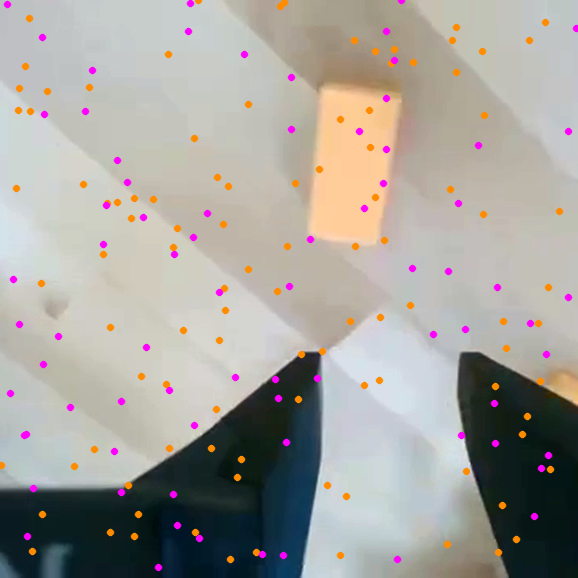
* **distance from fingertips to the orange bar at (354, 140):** 4.6 in
